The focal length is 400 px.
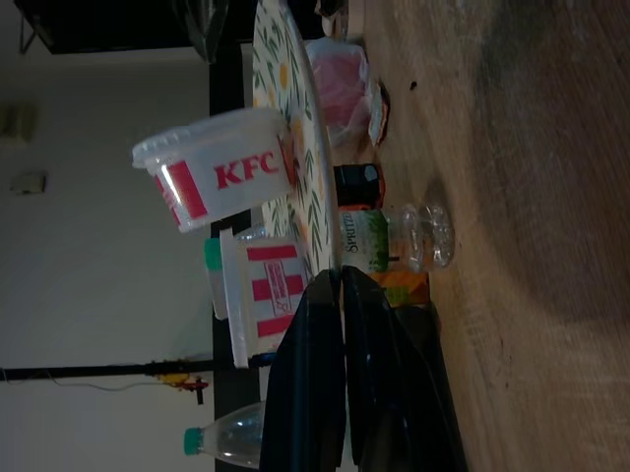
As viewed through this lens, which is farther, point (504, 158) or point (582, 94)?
point (504, 158)

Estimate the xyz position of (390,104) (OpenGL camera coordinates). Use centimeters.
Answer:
(8.4, 14.6, -46.1)

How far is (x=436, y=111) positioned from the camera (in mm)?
340

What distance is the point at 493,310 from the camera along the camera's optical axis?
0.897 ft

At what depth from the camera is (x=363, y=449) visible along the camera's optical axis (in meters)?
0.069

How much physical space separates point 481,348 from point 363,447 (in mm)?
255

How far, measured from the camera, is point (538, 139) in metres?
0.214

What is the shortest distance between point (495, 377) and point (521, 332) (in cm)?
5.2

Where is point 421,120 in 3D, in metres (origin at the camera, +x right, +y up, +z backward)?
(0.097, 0.104, -0.373)

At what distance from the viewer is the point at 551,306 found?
0.212 meters

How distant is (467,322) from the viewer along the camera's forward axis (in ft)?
1.026

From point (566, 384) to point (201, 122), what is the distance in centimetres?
22.8

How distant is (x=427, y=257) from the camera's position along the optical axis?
0.336 metres

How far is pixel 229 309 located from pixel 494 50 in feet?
0.726

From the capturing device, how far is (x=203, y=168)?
0.190m

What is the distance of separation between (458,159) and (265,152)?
0.605 feet

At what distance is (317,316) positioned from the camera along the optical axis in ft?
0.262

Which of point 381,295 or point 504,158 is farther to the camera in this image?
point 504,158

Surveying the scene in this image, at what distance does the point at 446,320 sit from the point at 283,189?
0.231m

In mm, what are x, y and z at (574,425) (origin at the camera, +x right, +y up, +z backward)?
(130, -98, -201)

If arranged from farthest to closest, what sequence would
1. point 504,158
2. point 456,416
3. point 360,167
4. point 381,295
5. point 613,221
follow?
point 360,167 → point 456,416 → point 504,158 → point 613,221 → point 381,295

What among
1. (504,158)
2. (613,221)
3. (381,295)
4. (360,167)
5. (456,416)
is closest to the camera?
(381,295)

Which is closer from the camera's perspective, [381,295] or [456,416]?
[381,295]
